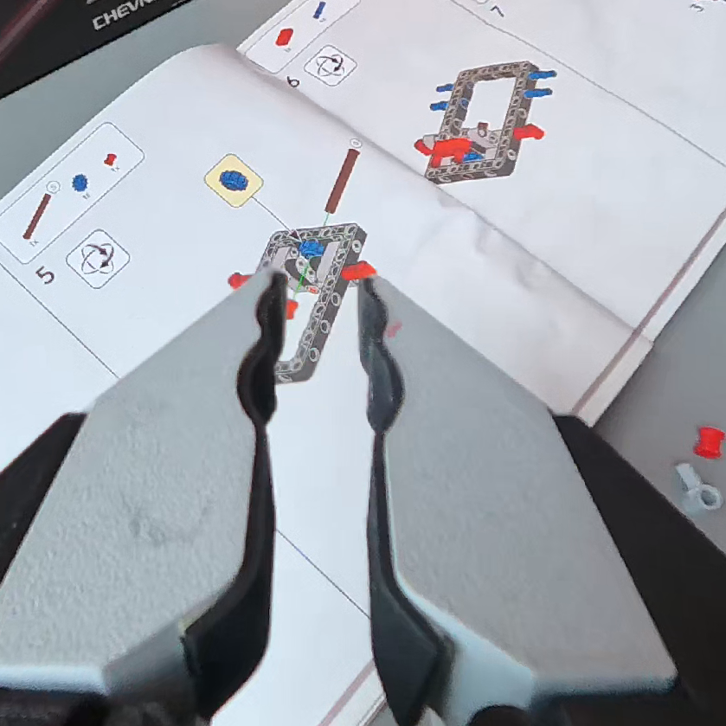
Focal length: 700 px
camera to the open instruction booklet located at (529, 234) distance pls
251 mm
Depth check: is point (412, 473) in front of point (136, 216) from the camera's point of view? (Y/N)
Y
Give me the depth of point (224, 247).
232 mm
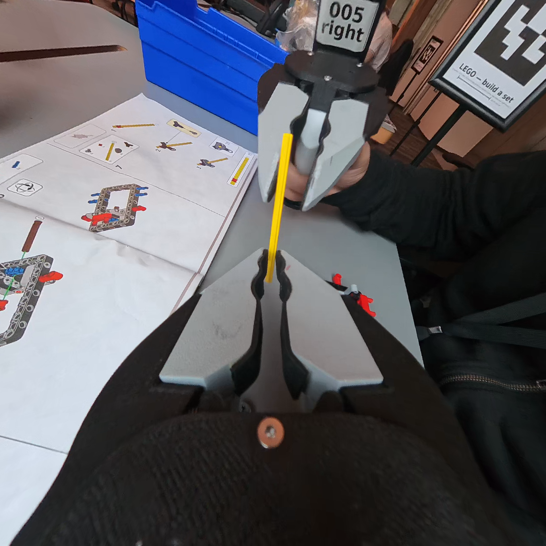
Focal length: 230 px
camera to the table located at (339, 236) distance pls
329 mm
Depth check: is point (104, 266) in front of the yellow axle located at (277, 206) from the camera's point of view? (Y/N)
N
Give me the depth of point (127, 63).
399 mm
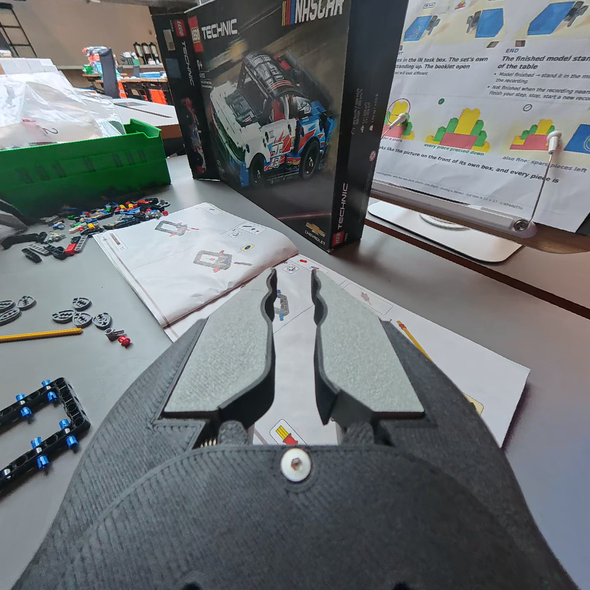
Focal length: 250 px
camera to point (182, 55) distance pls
439 mm
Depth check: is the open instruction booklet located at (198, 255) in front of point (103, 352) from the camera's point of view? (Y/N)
N
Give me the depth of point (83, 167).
450 mm
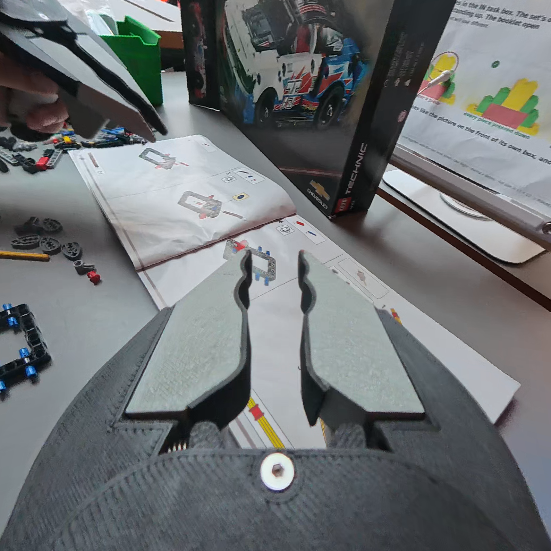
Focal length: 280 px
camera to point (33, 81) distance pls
234 mm
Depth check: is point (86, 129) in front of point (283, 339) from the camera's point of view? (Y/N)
N
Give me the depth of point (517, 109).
279 mm
